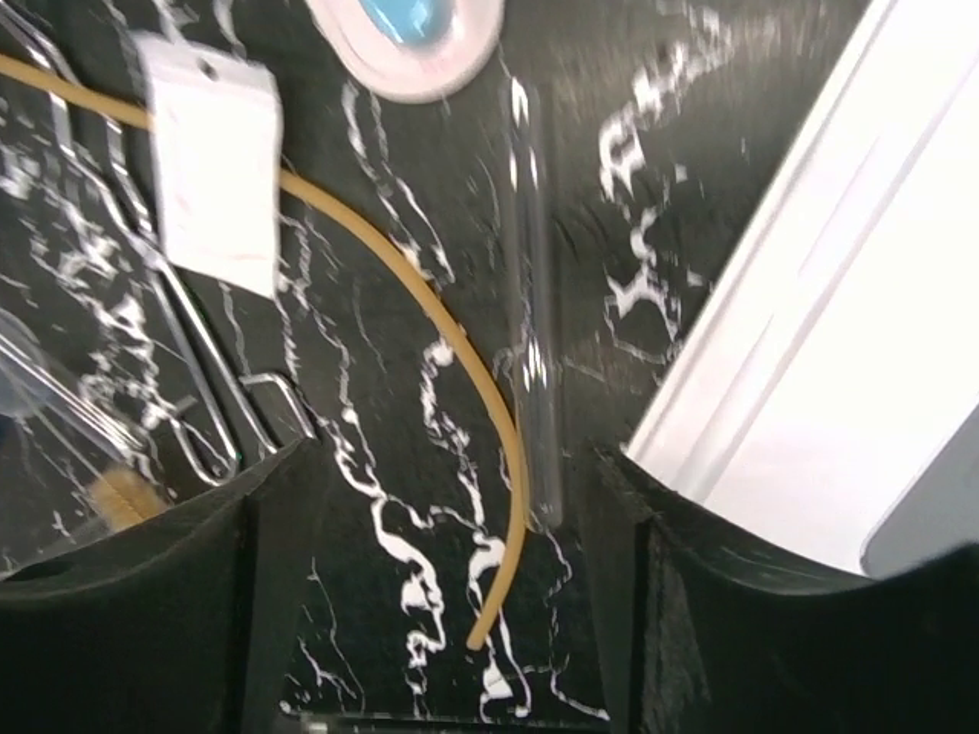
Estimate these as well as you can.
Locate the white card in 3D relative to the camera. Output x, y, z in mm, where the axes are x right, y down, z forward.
(-105, -110, 257)
